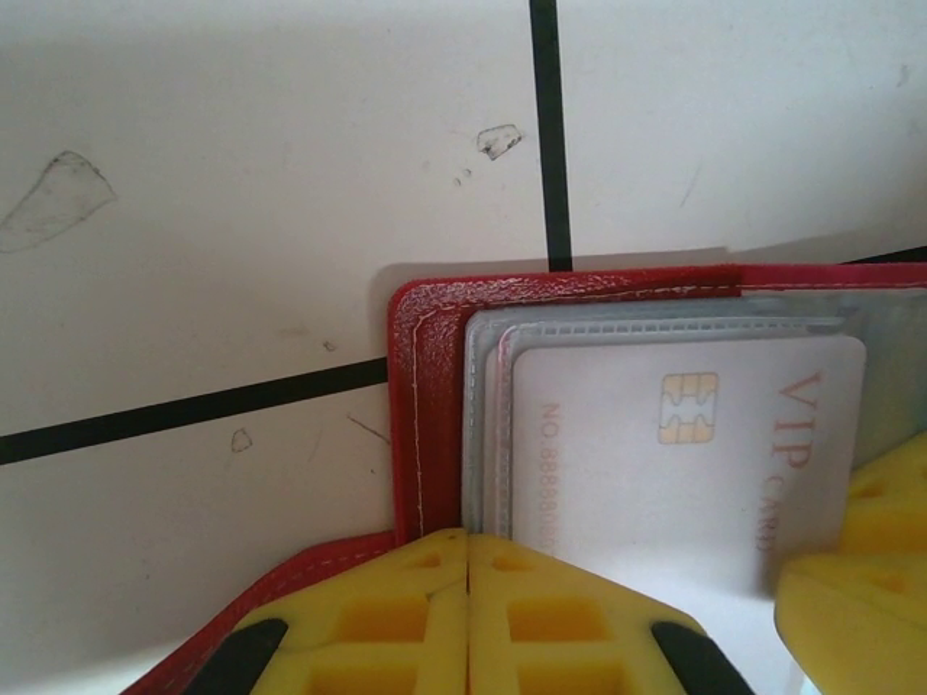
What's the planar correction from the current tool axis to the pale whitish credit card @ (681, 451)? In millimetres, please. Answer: Right by 33 mm, then up by 19 mm
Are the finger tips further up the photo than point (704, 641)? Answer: Yes
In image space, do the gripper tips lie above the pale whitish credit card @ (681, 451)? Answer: No
